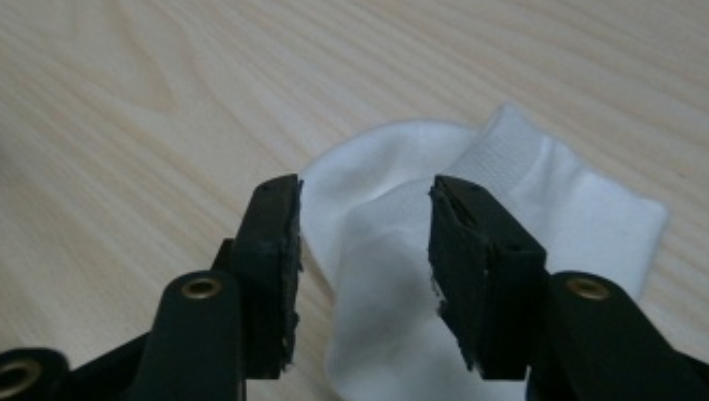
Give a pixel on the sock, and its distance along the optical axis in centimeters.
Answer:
[525, 206], 13.4 centimeters

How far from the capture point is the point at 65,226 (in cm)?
14.7

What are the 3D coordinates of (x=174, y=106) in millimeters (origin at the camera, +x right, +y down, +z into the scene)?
(-66, -34, 165)

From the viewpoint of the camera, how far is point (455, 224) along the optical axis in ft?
0.269

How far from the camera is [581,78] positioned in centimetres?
17.3

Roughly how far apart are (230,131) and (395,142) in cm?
5.9

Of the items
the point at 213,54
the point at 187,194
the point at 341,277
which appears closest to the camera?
the point at 341,277

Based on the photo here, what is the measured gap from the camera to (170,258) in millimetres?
144

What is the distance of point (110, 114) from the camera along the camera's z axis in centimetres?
16.3

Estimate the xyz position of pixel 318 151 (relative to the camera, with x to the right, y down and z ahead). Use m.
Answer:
(-0.013, -0.017, 0.159)

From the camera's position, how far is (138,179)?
154 millimetres

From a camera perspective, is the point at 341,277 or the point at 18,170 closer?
the point at 341,277

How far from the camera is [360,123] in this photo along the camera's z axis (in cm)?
16.4

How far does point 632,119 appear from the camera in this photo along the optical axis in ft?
0.549

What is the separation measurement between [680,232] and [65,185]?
0.201 m

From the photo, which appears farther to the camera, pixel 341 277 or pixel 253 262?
pixel 341 277

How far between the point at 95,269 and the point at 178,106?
0.063 meters

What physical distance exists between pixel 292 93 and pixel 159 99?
49 mm
